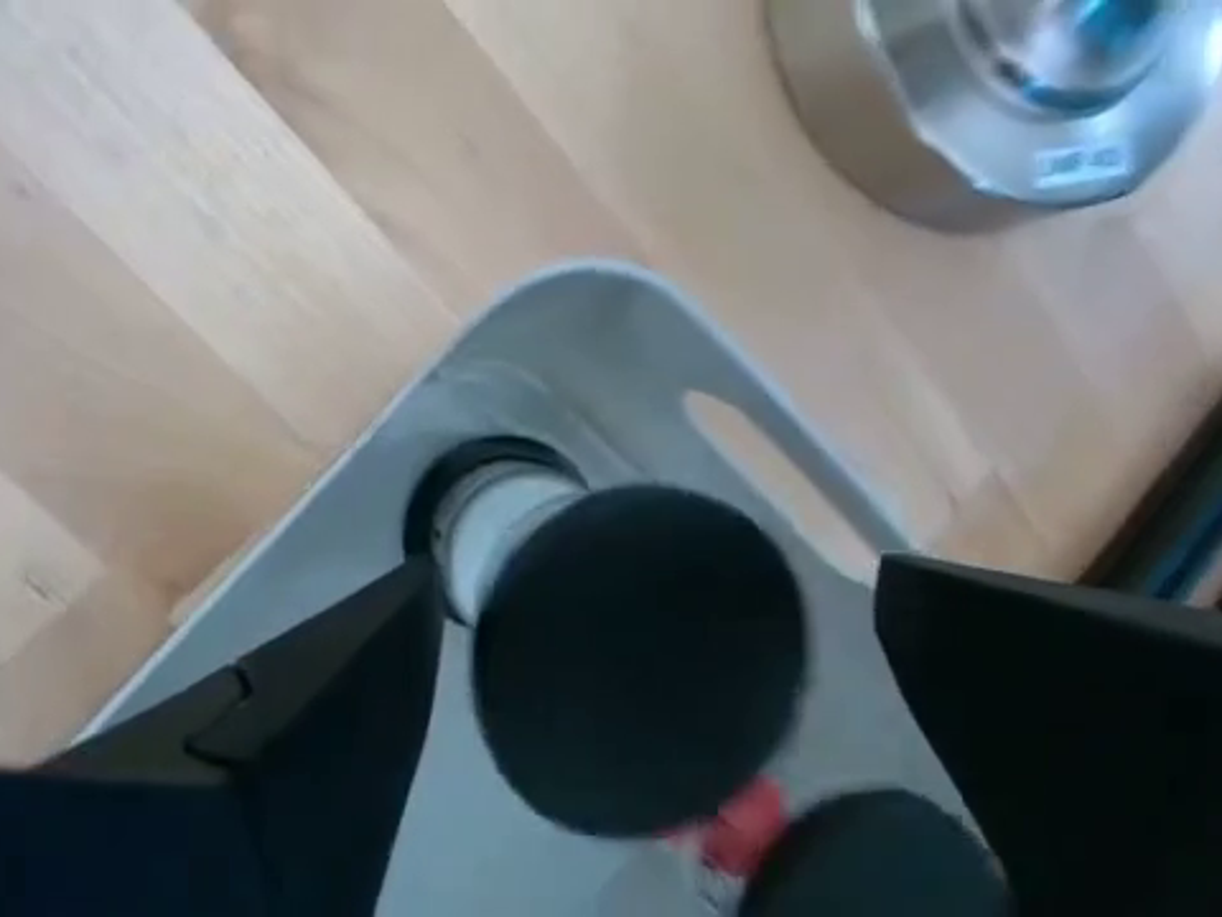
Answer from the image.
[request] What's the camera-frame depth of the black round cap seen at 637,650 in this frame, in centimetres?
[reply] 10.6
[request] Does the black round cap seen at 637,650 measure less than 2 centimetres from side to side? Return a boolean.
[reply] False
